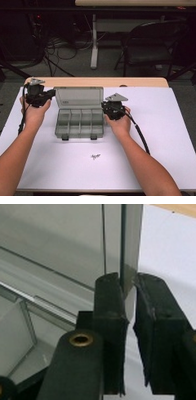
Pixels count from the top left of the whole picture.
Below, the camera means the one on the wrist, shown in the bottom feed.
(1) If I'm looking through this camera, how far away is point <128, 350>, in inches? Roughly is fine.
Solution: Its depth is about 6 in.
(2) Who is nearer to the camera, point <168, 298> or point <22, 351>?
Solution: Pretty sure it's point <168, 298>.
(3) how far away is point <112, 312> from point <128, 350>
Report lengths in inches. Roughly is fine.
Solution: Around 4 in, point to point.
(4) How much is the distance from point <187, 287> to point <168, 298>, in inches? Roughly is fine.
Solution: Close to 5 in.
(5) what is the distance from camera to point <187, 287> minus the distance to point <17, 339>
Report lengths in inches. Roughly is fine.
Solution: My estimate is 2 in.
